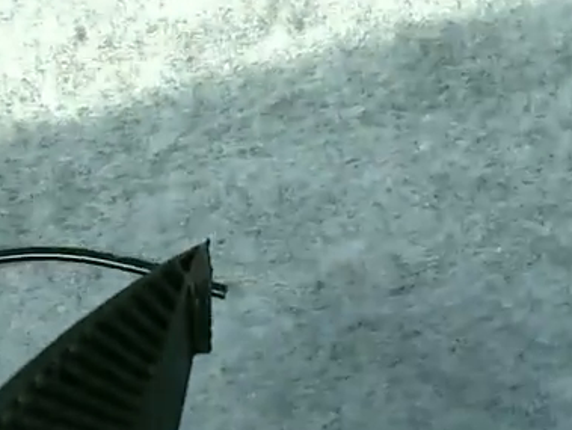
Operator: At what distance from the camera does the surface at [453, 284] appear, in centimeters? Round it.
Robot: 20 cm
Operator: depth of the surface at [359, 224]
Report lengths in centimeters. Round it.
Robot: 18 cm
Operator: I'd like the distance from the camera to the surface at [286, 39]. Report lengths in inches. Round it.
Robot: 6 in
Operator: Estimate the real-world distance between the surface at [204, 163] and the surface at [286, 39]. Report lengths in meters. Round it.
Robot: 0.04 m
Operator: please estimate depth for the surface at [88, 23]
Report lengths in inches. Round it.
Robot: 6 in
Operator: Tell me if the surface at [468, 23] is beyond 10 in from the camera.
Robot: no
